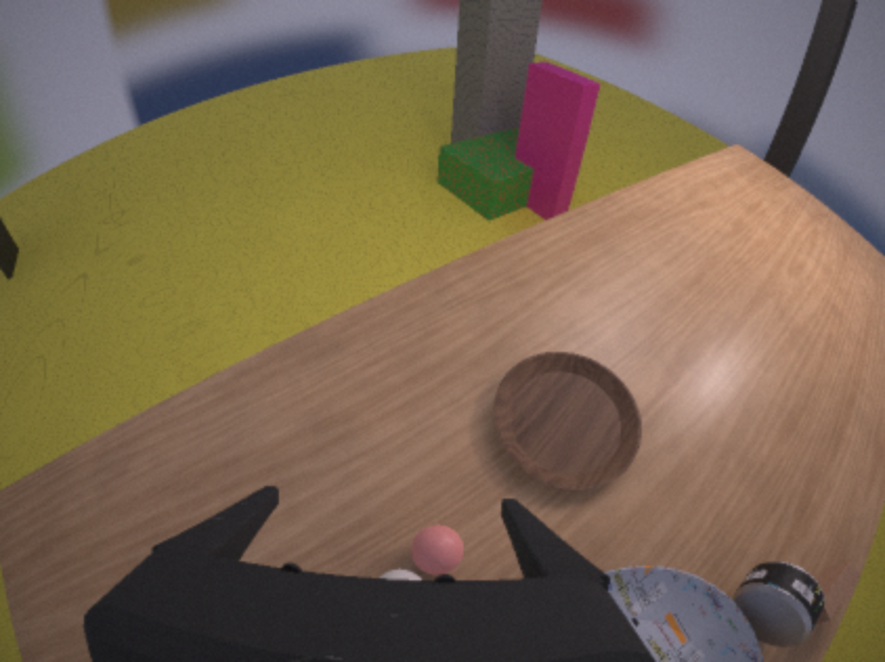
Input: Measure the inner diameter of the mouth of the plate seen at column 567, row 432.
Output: 14.2cm
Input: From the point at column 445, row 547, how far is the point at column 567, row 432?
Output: 16.5cm
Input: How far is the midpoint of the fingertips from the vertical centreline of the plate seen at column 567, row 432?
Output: 20.5cm
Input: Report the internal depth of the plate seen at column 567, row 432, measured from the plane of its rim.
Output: 1.0cm
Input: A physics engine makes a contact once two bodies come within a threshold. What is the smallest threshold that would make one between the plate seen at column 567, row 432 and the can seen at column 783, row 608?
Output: 15.6cm
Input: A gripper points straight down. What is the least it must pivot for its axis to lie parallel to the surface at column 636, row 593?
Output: 66°
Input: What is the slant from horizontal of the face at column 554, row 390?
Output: 0°
